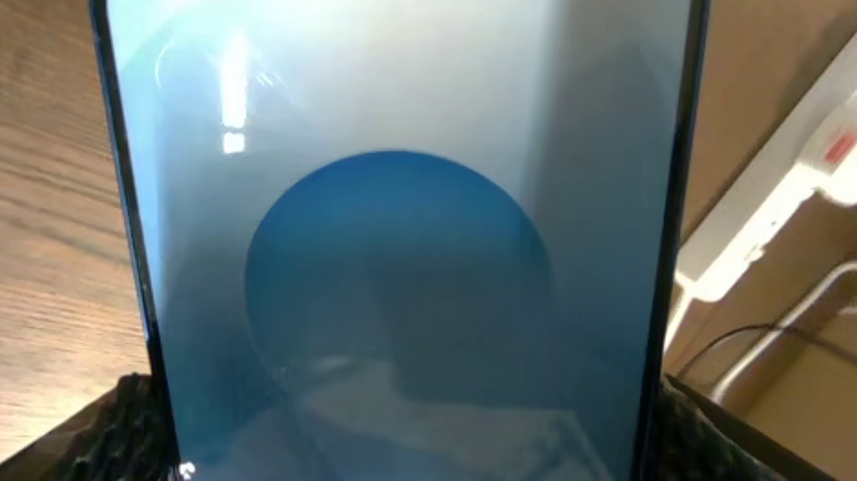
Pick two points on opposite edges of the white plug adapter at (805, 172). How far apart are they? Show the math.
True size: about 5.9 cm
Endpoints: (768, 142), (843, 203)
Apparent size = sqrt((843 - 768)^2 + (203 - 142)^2) = 97 px
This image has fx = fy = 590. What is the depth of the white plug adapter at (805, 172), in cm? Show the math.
Distance from the camera = focal length * true size / apparent size = 590 * 5.9 / 97 = 35.9 cm
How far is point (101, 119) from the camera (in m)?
0.18
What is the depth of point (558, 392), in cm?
8.6
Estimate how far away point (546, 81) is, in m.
0.07
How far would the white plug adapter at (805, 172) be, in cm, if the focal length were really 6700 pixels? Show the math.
Distance from the camera = focal length * true size / apparent size = 6700 * 5.9 / 97 = 407.5 cm
